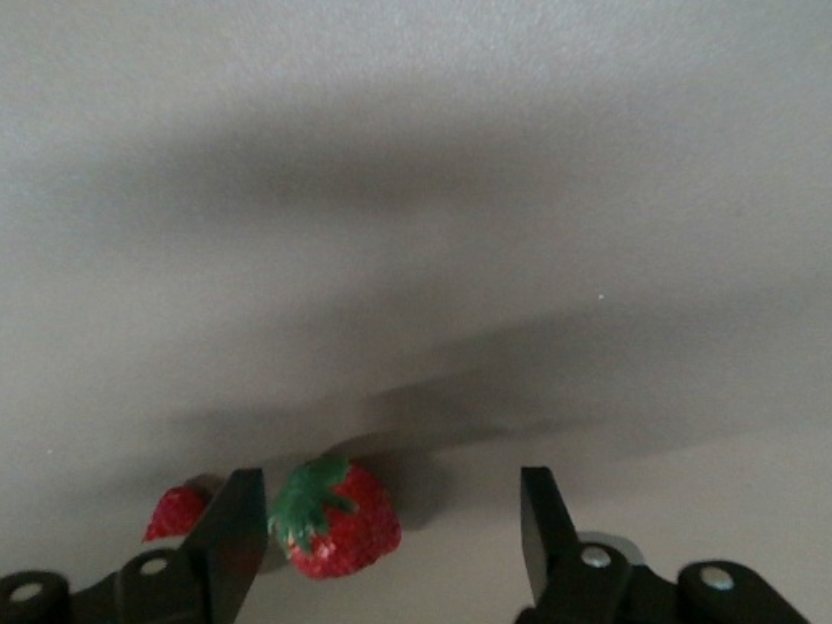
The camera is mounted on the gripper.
- For a two-finger grasp, how wide is the strawberry near (331,516)? I need it in millimetres.
- approx. 31 mm
- How much distance separates the camera from the strawberry near (331,516)? I need it in millimetres.
- approx. 165 mm
